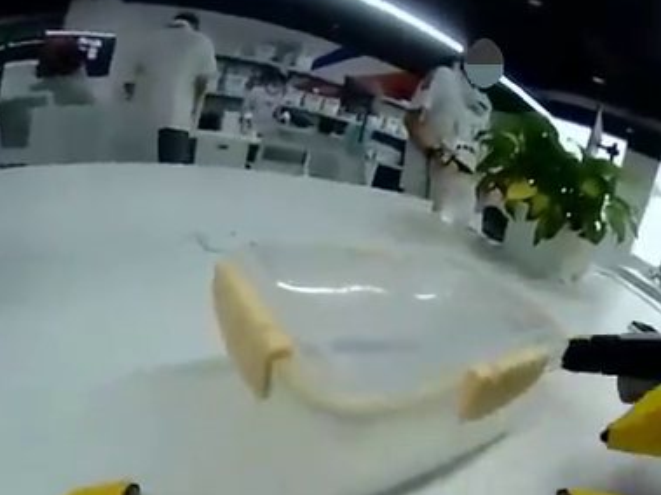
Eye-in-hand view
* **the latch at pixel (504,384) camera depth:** 0.124 metres
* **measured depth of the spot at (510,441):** 0.180 metres
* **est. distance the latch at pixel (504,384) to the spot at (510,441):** 0.093 metres
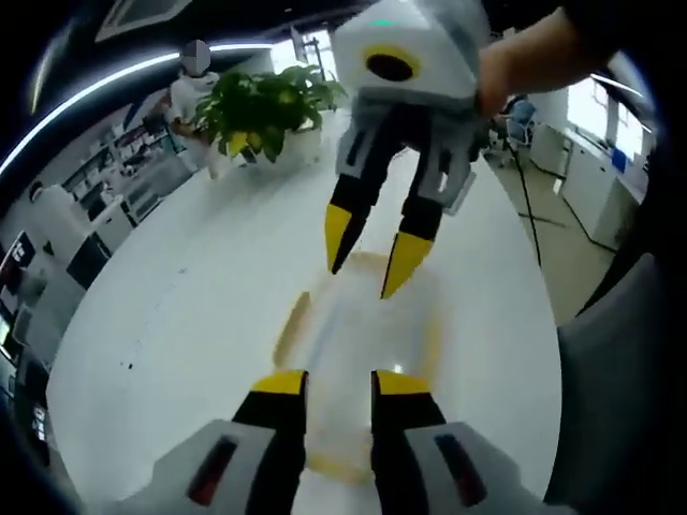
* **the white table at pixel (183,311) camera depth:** 0.289 metres
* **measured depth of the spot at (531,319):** 0.200 metres
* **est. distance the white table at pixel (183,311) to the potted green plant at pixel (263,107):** 0.442 metres
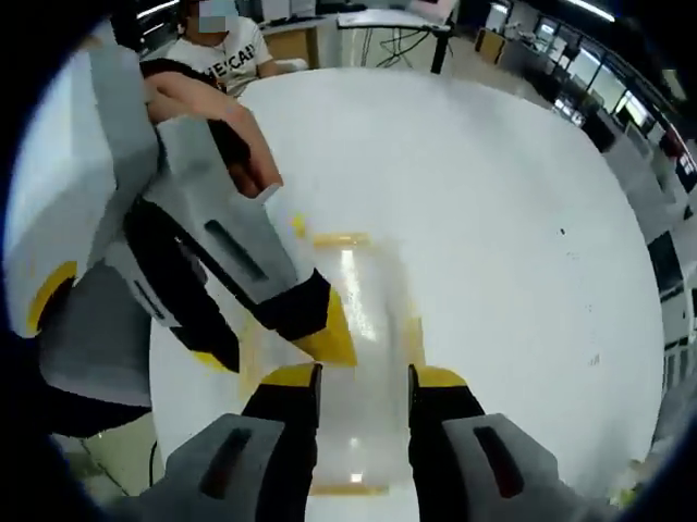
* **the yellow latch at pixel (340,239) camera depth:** 0.238 metres
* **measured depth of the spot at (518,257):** 0.229 metres
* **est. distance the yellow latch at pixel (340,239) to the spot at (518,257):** 0.212 metres
